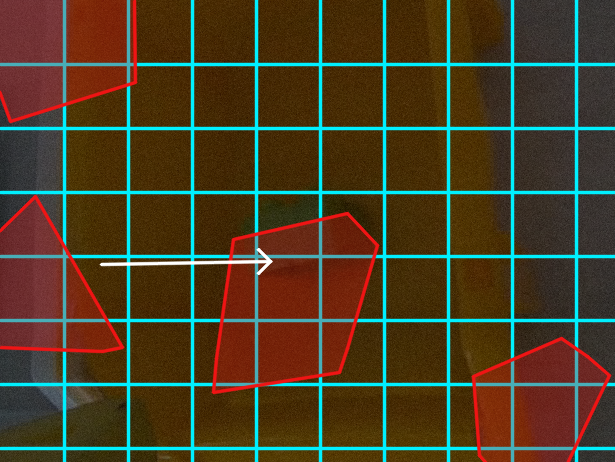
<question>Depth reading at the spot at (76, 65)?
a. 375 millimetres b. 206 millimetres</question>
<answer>b</answer>
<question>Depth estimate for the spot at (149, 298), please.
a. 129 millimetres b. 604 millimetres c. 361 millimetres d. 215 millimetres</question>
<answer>d</answer>
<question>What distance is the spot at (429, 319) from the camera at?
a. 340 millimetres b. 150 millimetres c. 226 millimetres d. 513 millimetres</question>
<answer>c</answer>
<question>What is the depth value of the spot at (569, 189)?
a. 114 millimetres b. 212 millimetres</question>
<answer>b</answer>
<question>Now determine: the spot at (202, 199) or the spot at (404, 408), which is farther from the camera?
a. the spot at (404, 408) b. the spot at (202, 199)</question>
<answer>b</answer>
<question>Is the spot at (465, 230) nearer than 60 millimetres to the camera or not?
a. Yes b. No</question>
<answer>b</answer>
